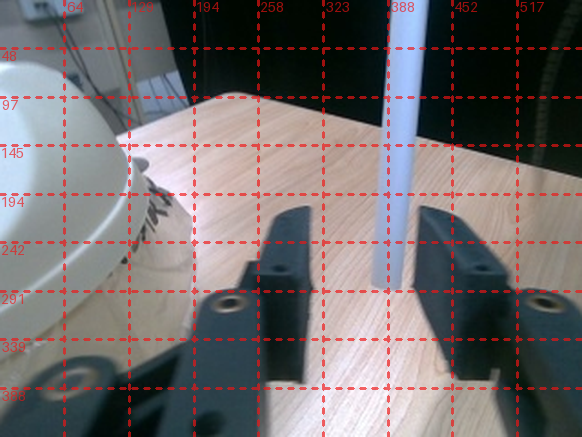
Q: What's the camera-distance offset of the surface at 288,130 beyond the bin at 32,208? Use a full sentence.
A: Relative to the bin at 32,208, the surface at 288,130 is further back by 40.2cm.
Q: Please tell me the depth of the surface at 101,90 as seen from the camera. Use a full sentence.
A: The range from the camera to the surface at 101,90 is 167.5cm.
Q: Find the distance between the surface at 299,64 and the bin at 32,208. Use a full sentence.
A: A string stretched from the surface at 299,64 to the bin at 32,208 would measure 88.2cm.
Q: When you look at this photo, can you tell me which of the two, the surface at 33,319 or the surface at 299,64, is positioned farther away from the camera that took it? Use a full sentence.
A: Of the two, the surface at 33,319 and the surface at 299,64, the farther is the surface at 299,64.
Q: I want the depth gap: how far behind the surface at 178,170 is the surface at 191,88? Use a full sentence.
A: The distance from the camera to the surface at 191,88 exceeds that to the surface at 178,170 by 91.8cm.
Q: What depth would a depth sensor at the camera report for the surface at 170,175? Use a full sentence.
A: The distance from the camera to the surface at 170,175 is 43.5cm.
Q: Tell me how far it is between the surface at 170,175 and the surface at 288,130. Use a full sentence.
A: The real-world distance between the surface at 170,175 and the surface at 288,130 is approximately 16.5cm.
